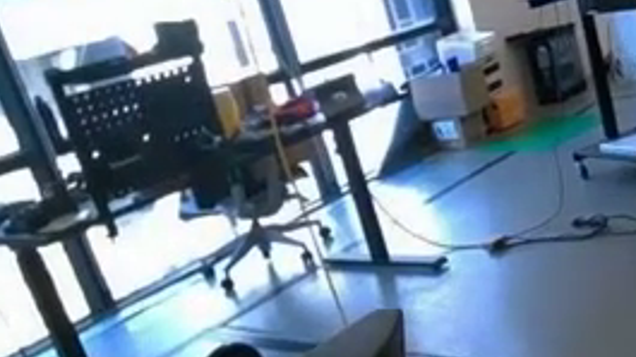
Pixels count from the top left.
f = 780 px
What depth would a depth sensor at the camera report for the spot at pixel column 82, row 1? A rough figure will do.
Approx. 4.1 metres

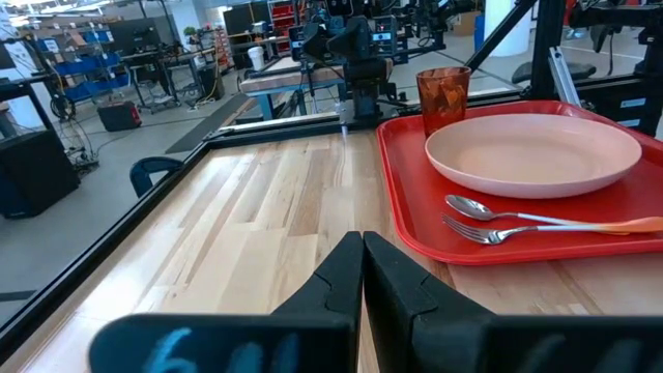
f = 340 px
What depth would a depth sensor at the camera report for the spot at pixel column 212, row 300? A rough figure will do.
Approx. 0.3 metres

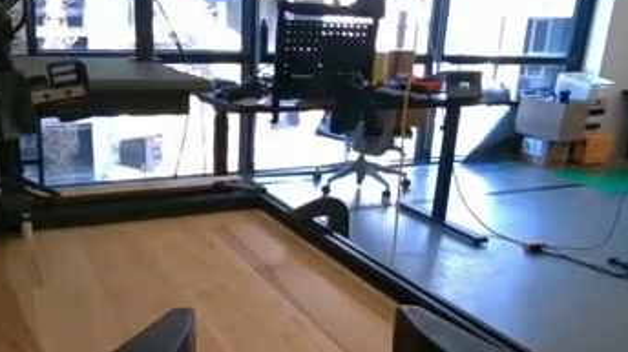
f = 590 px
What depth would a depth sensor at the camera report for the spot at pixel column 236, row 46? A rough figure will do.
Approx. 3.8 metres

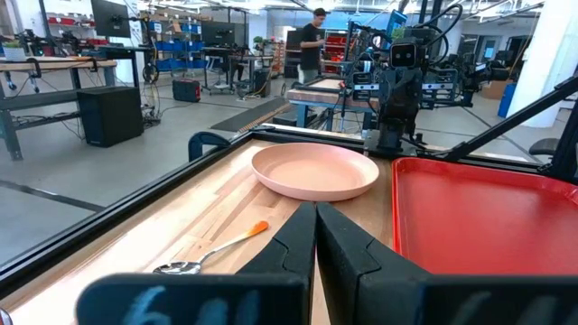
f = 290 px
What depth would a depth sensor at the camera report for the spot at pixel column 43, row 51? A rough figure will do.
Approx. 3.1 metres

